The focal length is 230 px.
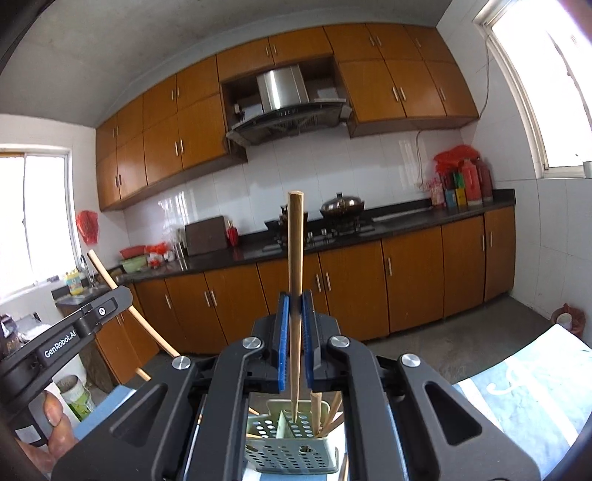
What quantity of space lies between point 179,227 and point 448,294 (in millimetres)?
2318

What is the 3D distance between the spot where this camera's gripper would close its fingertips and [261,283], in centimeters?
128.3

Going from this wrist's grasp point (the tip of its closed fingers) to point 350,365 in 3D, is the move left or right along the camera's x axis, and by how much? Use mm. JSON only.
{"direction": "right", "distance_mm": 17}

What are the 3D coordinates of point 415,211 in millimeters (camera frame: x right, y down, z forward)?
(983, -240, 1684)

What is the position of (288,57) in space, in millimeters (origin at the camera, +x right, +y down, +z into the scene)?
(-57, -1371, 1307)

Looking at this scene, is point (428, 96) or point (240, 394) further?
point (428, 96)

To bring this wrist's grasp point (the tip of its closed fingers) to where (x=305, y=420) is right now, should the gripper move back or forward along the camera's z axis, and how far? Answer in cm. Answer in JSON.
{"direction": "forward", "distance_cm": 9.4}

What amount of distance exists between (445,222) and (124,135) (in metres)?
2.72

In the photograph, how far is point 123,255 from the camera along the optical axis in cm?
177.0

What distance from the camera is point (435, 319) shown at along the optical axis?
4.255 feet

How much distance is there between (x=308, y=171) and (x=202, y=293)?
122.2cm

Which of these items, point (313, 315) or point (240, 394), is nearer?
point (240, 394)

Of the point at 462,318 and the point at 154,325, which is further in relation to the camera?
the point at 154,325

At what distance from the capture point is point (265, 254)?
136.2 cm

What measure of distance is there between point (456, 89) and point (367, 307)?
1824 millimetres

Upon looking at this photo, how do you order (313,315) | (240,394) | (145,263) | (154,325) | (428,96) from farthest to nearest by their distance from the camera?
(145,263) → (154,325) → (428,96) → (313,315) → (240,394)

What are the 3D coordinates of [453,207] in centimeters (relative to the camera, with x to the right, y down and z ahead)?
(121.6, -25.8, 145.2)

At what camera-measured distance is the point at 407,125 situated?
145.5cm

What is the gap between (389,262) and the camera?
1267 millimetres

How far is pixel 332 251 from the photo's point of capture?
1.29 m

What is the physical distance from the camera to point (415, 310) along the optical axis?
4.265 feet

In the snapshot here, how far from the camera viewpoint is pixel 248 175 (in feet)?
6.08

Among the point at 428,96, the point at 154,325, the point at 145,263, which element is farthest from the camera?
the point at 145,263

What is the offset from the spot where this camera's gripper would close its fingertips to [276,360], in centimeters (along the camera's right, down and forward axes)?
(-0.8, 0.6, -5.6)

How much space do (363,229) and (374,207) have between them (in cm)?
45.8

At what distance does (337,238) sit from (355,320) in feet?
1.77

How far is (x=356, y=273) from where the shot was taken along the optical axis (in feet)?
4.27
